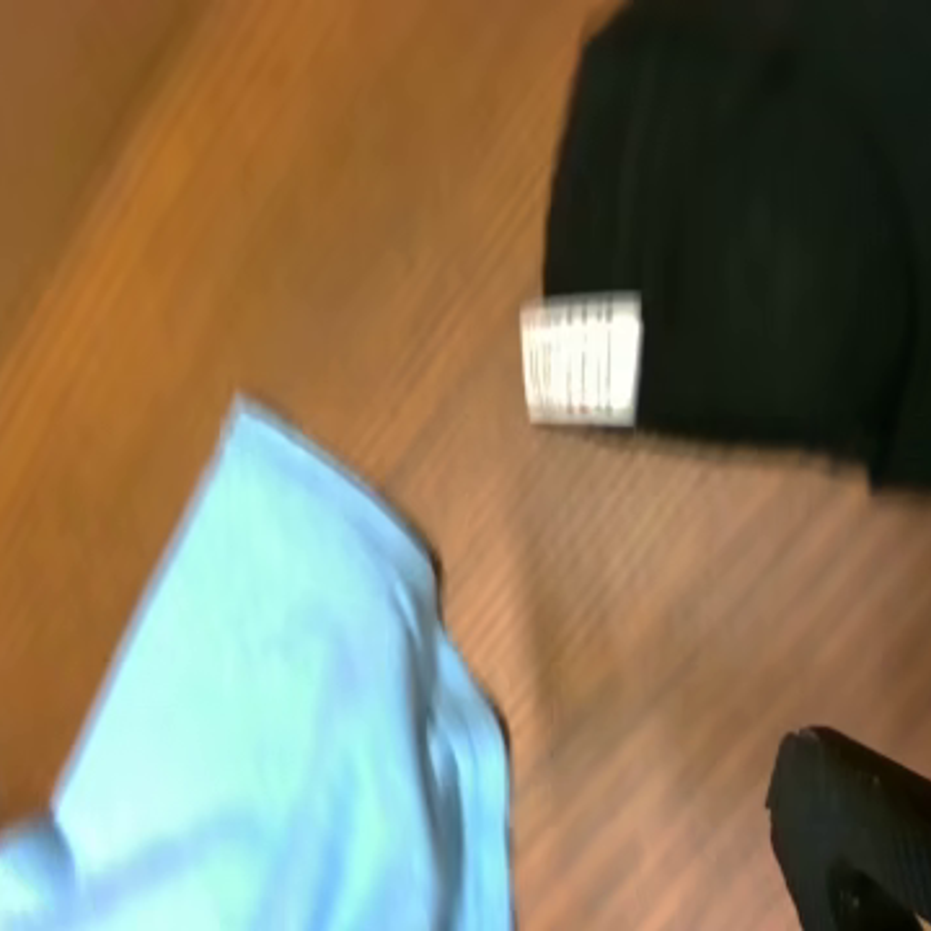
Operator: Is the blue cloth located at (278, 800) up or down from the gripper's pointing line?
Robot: down
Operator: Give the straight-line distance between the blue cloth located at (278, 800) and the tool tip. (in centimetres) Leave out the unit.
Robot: 18.0
